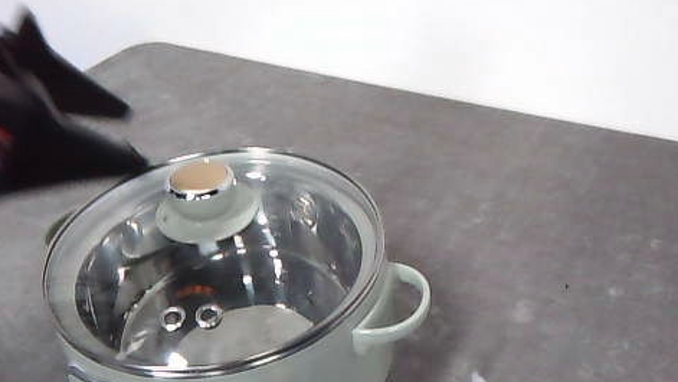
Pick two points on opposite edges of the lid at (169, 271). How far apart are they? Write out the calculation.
True span ≈ 23.2 cm
Opposite edges: (46, 296), (382, 229)
Span in the image = √((382 - 46)² + (296 - 229)²) = 343 px
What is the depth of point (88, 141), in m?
0.38
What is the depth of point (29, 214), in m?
0.74
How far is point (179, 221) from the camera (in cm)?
43.2
